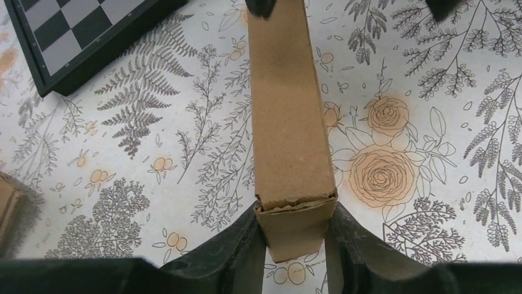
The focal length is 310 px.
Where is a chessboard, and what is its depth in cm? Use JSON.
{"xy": [76, 29], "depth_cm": 28.0}
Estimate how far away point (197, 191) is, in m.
0.219
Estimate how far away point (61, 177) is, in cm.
25.6
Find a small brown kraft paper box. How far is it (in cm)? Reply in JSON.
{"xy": [295, 191], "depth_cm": 9.8}
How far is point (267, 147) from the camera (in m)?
0.105
